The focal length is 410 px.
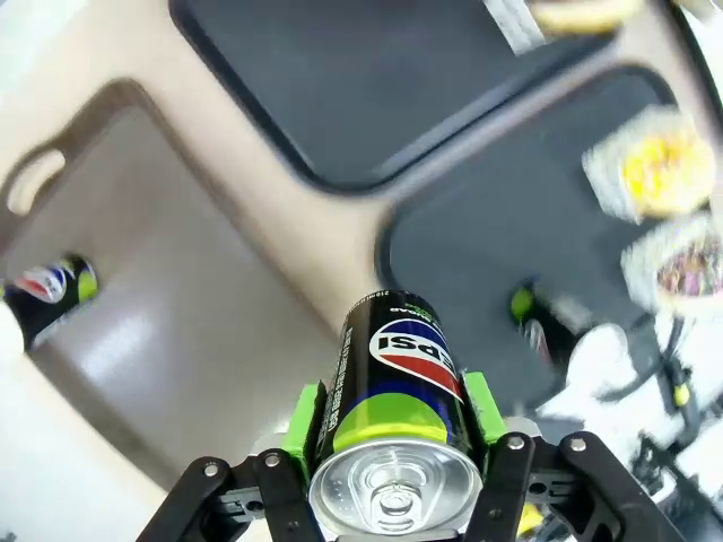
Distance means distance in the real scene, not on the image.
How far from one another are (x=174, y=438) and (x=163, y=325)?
0.450 ft

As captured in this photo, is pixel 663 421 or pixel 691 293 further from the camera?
pixel 663 421

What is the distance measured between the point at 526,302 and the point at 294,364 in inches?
8.28

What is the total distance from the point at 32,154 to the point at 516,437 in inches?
14.77

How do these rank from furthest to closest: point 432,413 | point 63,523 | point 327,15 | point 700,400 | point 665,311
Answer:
point 700,400, point 63,523, point 665,311, point 327,15, point 432,413

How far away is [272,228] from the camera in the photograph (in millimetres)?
314

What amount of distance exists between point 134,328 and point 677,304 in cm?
49.6

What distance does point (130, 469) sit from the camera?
1.314 ft

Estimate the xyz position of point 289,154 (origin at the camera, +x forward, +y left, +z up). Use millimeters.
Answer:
(292, 60, 104)

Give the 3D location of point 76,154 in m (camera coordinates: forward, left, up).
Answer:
(0.270, 0.249, 0.116)

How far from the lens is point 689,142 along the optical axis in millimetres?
247

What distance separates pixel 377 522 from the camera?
10.0cm

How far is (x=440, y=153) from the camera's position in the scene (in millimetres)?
302

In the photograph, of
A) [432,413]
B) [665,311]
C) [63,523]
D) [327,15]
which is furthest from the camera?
[63,523]

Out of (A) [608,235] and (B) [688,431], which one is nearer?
(A) [608,235]

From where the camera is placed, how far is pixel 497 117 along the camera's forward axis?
294 millimetres

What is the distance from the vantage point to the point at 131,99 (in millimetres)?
260

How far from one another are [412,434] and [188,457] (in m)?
0.394

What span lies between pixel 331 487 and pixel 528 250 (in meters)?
0.295

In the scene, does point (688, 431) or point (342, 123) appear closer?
point (342, 123)

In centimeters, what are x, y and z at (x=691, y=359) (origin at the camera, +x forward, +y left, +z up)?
(60.7, -62.2, -13.2)

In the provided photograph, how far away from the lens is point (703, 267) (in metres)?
0.286

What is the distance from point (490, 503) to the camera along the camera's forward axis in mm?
78
